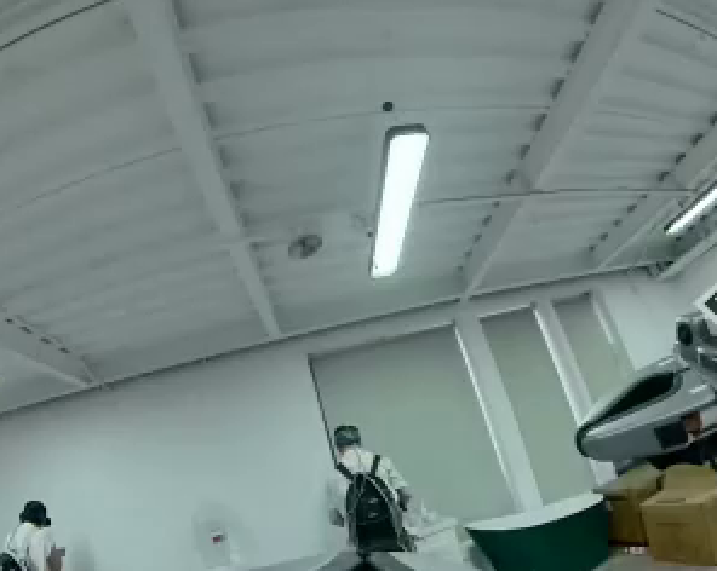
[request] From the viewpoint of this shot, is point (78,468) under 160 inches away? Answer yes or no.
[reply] Yes.
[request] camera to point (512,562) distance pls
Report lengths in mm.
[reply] Roughly 1992 millimeters.
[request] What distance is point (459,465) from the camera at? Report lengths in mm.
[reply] Roughly 2889 millimeters.
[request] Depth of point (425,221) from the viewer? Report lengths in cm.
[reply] Roughly 258.1 centimeters.
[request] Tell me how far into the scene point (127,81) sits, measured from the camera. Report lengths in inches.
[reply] Roughly 47.4 inches.
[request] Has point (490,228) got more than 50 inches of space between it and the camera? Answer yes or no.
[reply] Yes.
